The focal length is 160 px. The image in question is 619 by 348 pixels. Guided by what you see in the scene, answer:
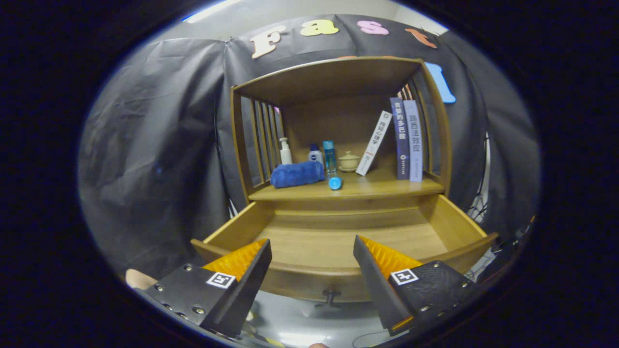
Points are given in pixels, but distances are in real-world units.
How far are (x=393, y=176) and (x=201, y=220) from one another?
922mm

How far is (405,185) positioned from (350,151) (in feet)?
1.18

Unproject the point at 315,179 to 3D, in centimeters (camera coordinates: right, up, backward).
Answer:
(0.4, 0.3, -49.0)

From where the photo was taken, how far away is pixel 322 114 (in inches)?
25.97

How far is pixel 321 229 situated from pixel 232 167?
24.64 inches

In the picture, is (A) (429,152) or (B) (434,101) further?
(A) (429,152)

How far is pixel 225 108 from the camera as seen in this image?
709mm

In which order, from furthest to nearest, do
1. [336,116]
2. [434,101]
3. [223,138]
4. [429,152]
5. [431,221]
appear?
[223,138]
[336,116]
[429,152]
[431,221]
[434,101]

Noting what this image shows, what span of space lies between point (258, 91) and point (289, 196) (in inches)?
16.97

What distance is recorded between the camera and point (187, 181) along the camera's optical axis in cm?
61.4

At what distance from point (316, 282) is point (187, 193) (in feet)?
2.58

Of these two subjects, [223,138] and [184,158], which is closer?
[184,158]

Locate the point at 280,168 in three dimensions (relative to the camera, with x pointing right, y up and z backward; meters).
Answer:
(-0.104, 0.043, -0.491)

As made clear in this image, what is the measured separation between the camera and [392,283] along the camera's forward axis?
0.06 meters

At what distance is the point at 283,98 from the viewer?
1.883ft

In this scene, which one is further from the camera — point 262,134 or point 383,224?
point 262,134

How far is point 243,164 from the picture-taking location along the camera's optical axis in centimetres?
42.8

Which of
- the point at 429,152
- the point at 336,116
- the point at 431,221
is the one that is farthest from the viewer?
the point at 336,116

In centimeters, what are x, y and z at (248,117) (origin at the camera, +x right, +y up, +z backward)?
(-35.5, 39.1, -74.6)

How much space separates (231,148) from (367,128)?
684 mm

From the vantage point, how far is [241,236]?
332mm

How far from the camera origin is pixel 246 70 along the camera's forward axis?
0.70 metres

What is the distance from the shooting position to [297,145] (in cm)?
72.8
